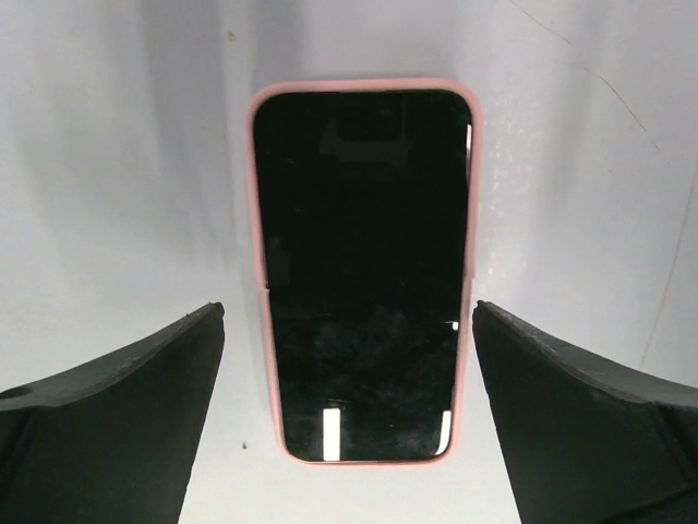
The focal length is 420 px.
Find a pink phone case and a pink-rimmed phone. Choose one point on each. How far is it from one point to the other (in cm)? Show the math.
Pink phone case: at (390, 84), depth ~ 13.6 cm
Pink-rimmed phone: at (364, 166), depth ~ 13.7 cm
Gap across the image ~ 2.8 cm
Depth gap = 13.7 - 13.6 = 0.1 cm
Total distance = sqrt(gap across the image**2 + depth gap**2) = sqrt(2.8**2 + 0.1**2) = 2.8 cm
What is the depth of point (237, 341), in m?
0.171
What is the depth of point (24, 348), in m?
0.175
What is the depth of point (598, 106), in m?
0.137
